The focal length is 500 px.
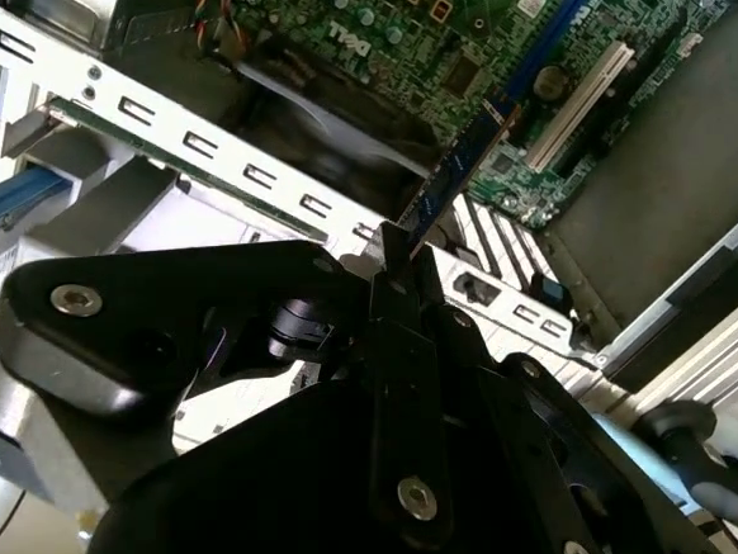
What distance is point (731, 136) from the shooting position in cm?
24.7

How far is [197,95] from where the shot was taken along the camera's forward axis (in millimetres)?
190

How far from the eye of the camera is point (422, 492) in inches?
2.53

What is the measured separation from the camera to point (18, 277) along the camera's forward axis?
0.07 meters

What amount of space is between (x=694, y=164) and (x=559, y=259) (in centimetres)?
9.6

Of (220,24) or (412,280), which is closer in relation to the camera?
(412,280)

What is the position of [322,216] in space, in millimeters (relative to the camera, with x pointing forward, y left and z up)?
(184, 17, 22)

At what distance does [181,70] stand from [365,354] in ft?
0.56

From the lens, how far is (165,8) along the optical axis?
20.2 cm

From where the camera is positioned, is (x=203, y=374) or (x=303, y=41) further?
(x=303, y=41)

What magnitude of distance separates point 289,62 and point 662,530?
0.21 metres

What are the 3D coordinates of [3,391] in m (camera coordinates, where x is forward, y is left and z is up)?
(0.070, 0.051, -0.016)

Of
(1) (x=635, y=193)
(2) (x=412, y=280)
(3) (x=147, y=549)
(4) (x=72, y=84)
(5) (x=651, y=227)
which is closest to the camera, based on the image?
(3) (x=147, y=549)

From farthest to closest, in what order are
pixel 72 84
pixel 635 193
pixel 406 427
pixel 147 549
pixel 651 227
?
1. pixel 635 193
2. pixel 651 227
3. pixel 72 84
4. pixel 406 427
5. pixel 147 549

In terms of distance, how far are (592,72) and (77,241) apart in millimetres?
300

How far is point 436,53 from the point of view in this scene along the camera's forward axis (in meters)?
0.30

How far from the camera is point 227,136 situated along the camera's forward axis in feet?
0.56

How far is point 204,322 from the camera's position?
8.4 centimetres

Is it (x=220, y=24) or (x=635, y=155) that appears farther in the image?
(x=635, y=155)

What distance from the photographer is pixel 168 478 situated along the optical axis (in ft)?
0.19

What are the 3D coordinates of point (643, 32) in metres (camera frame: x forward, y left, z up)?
(0.290, -0.162, 0.144)

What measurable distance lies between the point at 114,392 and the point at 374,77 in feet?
0.92
